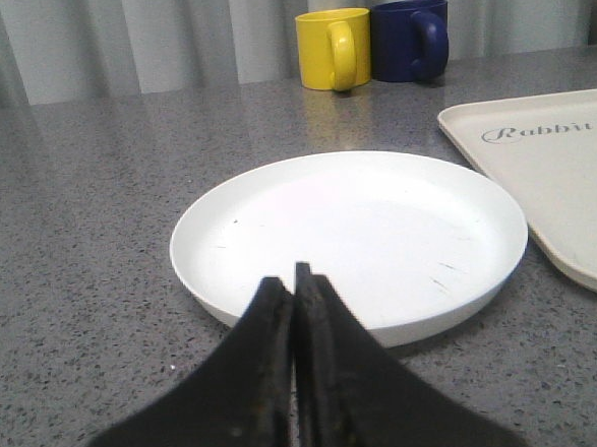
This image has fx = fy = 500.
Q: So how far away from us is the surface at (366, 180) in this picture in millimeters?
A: 343 mm.
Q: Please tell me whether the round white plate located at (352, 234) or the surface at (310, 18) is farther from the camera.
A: The surface at (310, 18).
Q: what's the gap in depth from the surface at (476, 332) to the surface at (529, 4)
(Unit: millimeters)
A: 411 mm.
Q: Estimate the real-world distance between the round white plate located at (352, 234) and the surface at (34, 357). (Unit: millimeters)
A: 171 mm.
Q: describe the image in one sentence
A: A dark gripper tip points at an empty white plate on a speckled dark grey countertop, with a yellow mug and a dark blue mug at the back and a cream board or tray marked "Rabbit" on the right.
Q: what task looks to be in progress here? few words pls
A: unclear, maybe reaching toward a plate
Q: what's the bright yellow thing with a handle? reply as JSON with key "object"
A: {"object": "mug"}
